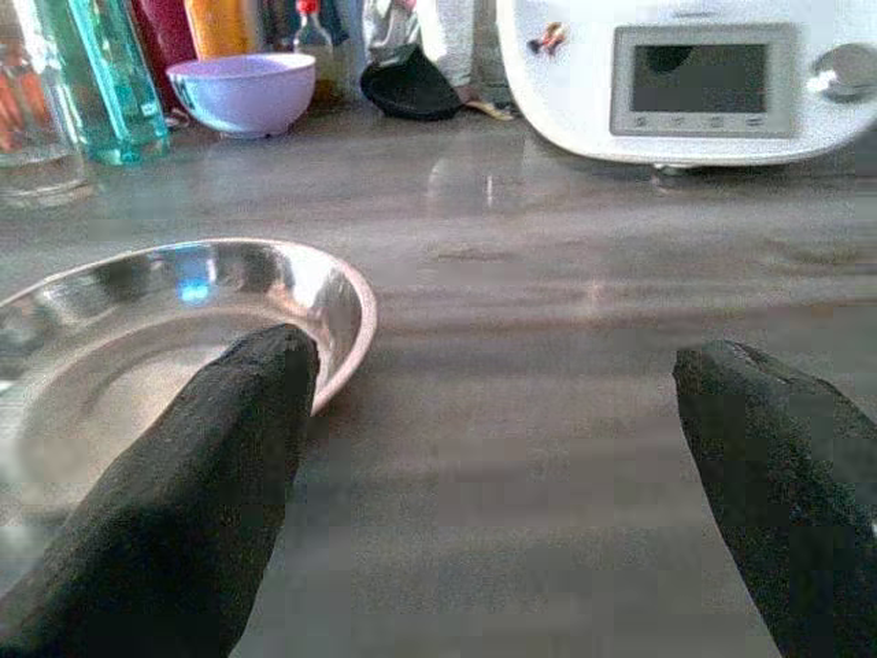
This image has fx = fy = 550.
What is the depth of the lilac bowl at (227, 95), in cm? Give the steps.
Physical size ≈ 12.0 cm
Opposite edges: (178, 95), (311, 95)
Size in pixels = 311 − 178 = 133 px
Depth = focal length × physical size / size in pixels = 550 × 12.0 / 133 = 49.6 cm
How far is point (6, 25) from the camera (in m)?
0.358
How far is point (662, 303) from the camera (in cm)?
24.4
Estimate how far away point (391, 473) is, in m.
0.169
